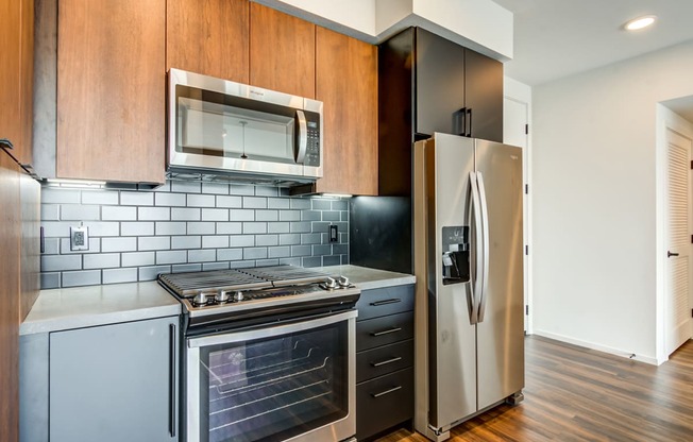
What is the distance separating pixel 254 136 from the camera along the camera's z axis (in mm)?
1896

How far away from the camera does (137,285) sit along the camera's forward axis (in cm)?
185

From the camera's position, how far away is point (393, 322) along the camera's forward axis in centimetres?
214

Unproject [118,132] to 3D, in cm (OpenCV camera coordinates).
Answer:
(-100, -39, 161)

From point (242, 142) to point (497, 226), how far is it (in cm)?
167

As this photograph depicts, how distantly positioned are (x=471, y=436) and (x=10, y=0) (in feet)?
9.01

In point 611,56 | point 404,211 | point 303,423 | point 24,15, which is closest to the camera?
point 24,15

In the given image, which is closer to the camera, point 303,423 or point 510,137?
point 303,423

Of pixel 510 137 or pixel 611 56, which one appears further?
pixel 510 137

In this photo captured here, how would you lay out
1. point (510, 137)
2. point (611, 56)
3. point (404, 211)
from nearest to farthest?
point (404, 211)
point (611, 56)
point (510, 137)

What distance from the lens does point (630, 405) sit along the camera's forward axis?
2.47 m

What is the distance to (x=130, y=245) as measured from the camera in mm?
1919

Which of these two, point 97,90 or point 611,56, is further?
point 611,56

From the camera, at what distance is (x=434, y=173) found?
2.12 m

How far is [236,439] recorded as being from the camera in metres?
1.56

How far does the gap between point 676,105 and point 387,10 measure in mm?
2853

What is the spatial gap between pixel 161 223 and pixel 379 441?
174 centimetres

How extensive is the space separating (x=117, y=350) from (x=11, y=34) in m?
1.04

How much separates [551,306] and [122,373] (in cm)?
398

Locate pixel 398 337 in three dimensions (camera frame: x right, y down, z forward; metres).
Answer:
(0.30, 0.68, 2.15)

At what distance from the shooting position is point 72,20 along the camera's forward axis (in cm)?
150

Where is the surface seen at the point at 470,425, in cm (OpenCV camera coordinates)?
(77, 127, 228)

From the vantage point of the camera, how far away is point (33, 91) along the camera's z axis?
1401 millimetres
